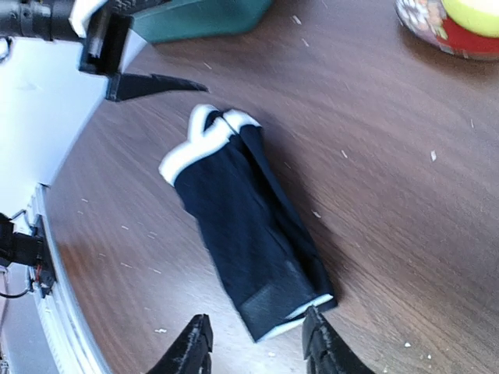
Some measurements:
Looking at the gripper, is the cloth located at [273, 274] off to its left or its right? right
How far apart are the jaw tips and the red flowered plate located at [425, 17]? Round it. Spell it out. thirty-four centimetres
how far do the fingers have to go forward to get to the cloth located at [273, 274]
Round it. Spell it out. eight centimetres
